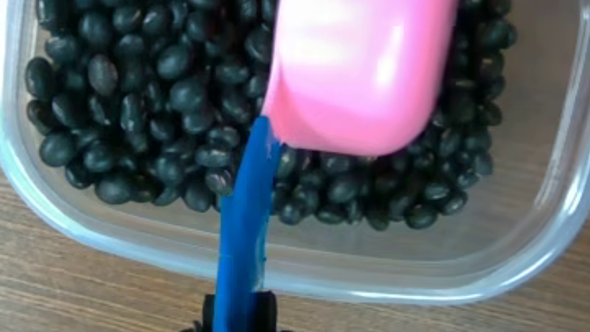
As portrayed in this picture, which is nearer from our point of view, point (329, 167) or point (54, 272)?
point (329, 167)

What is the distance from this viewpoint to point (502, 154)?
21.7cm

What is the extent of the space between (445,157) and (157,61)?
3.86 inches

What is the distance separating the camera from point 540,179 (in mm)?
220

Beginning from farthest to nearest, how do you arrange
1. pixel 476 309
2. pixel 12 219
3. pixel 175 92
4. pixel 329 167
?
pixel 476 309
pixel 12 219
pixel 329 167
pixel 175 92

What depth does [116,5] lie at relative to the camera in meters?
0.135

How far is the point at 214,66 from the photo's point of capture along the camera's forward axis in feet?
0.479

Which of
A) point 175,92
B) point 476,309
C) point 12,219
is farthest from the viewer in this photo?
point 476,309

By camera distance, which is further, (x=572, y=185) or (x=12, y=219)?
(x=12, y=219)

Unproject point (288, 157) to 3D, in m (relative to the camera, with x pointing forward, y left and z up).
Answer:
(0.168, 0.002, 0.003)

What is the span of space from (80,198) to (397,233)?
0.115 m

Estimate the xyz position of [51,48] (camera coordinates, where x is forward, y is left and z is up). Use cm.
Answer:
(13.1, 6.3, 3.0)

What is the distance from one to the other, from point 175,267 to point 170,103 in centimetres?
4.6

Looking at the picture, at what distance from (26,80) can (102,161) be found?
0.028 meters

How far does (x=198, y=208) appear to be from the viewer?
15.7cm

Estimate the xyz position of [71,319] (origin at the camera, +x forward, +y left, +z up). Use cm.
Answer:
(21.2, 9.3, -6.4)

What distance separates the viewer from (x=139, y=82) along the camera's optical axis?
141 millimetres

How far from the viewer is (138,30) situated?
0.456 feet

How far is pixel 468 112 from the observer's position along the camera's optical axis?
176 mm

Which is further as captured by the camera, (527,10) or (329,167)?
(527,10)

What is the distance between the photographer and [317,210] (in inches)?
6.81

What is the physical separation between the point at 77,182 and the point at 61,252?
0.084 meters

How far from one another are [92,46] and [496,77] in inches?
4.84
